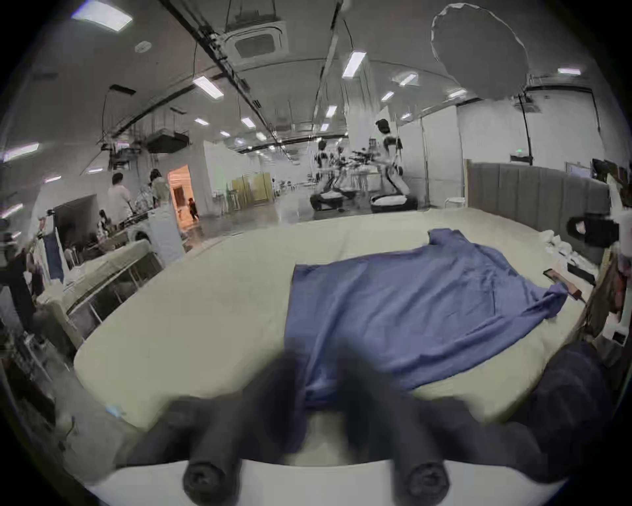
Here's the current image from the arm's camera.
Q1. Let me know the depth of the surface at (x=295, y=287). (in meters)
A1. ~0.467 meters

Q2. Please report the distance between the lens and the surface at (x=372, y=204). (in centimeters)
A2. ~269.2 centimeters

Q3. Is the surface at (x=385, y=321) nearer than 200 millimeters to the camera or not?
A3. no

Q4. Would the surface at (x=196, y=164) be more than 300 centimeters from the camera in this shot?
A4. yes

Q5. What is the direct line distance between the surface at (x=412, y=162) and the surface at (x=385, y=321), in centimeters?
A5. ~412.7 centimeters

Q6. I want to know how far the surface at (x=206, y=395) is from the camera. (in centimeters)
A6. ~20.7 centimeters

